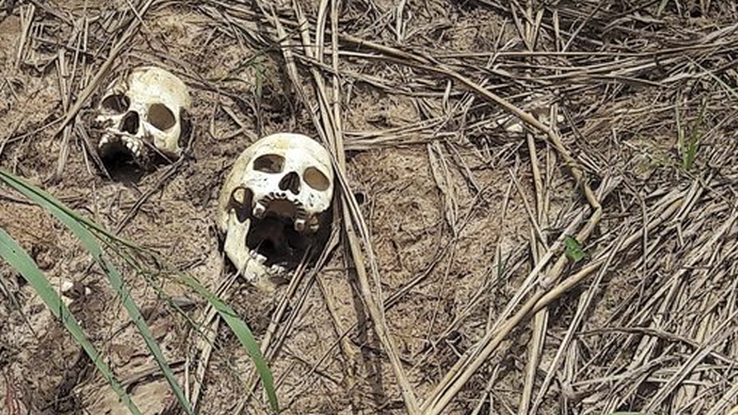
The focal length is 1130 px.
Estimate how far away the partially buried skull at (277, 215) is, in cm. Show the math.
Endpoints: (316, 140), (236, 272)
Physical size ≈ 35.1 cm
Apparent size = √((316 − 236)² + (272 − 140)²) = 154 px
Depth = focal length × physical size / apparent size = 1130 × 35.1 / 154 = 257.6 cm
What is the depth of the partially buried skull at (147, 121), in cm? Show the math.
Endpoints: (142, 66), (142, 166)
Physical size ≈ 23.8 cm
Apparent size = 166 − 66 = 100 px
Depth = focal length × physical size / apparent size = 1130 × 23.8 / 100 = 268.9 cm
